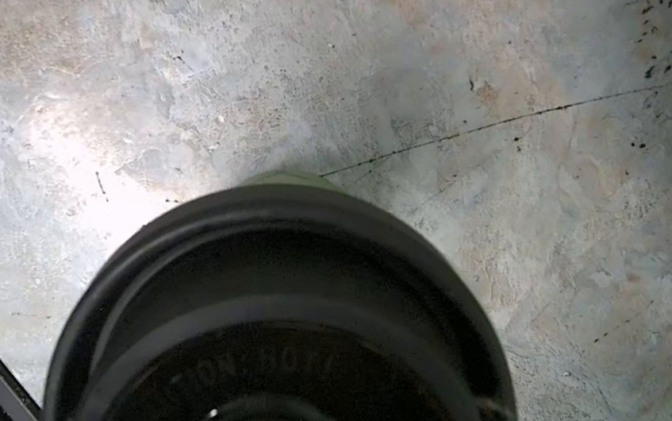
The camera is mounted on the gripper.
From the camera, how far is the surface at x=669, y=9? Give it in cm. Maybe 21.0 cm.
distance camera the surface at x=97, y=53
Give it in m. It's roughly 0.190 m from the lens.
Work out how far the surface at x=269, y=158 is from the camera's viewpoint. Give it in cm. Roughly 20.7 cm from the viewpoint.
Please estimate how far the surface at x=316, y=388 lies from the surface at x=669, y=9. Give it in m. Roughly 0.202 m.
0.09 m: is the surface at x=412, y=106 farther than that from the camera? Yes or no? yes
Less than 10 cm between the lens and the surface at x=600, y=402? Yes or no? no
